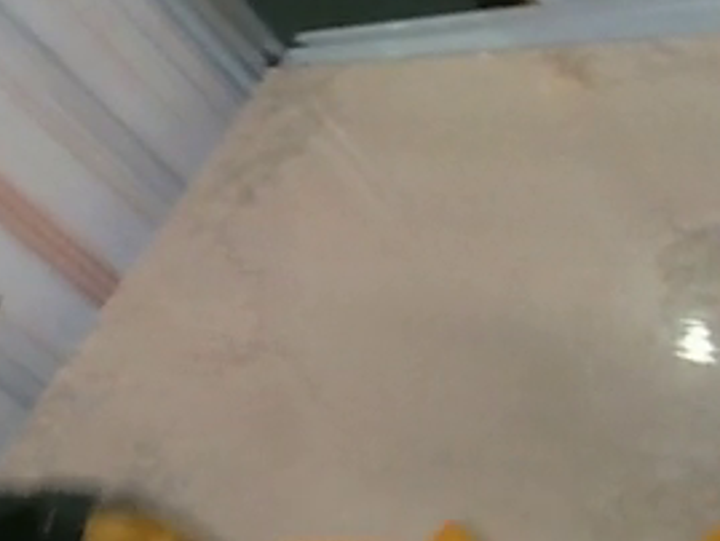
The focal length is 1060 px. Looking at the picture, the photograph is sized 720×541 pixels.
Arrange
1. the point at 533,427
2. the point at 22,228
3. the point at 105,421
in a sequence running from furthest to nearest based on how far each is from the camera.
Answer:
the point at 22,228 → the point at 105,421 → the point at 533,427

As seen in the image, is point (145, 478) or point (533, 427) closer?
point (533, 427)

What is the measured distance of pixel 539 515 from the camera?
0.471m

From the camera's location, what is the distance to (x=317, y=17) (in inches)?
106.97

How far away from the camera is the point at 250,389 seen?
0.647 m

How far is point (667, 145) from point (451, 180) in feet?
0.444

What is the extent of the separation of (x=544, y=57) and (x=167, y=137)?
1.197 feet

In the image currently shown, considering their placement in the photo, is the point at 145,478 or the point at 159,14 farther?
the point at 159,14

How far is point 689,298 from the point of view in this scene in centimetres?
50.0

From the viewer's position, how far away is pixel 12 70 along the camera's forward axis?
32.27 inches

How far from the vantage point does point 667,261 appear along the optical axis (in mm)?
523

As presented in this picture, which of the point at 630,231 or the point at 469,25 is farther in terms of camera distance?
the point at 469,25

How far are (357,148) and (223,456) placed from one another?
0.246 meters

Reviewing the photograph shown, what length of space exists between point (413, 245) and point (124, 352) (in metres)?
0.248

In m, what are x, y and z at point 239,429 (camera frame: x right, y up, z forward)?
(-0.073, -0.096, 0.628)

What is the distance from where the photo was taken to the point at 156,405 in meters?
0.696

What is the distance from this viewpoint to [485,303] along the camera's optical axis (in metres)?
0.575

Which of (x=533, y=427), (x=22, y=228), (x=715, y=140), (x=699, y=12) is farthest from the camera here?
(x=22, y=228)

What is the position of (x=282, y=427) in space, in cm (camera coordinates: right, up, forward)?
(-4.6, -9.1, 60.8)

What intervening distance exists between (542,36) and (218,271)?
26.8cm

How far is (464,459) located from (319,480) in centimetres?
8.9

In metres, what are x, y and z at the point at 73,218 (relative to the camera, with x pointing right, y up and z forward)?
(-0.241, 0.044, 0.868)

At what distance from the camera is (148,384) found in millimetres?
719
